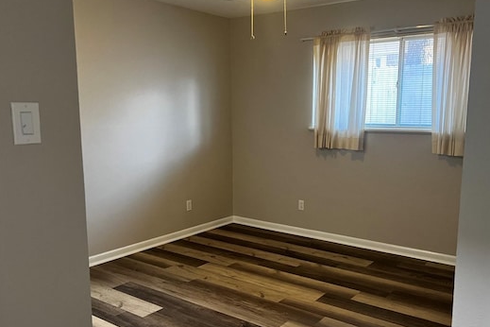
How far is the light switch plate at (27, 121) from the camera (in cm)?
122.2
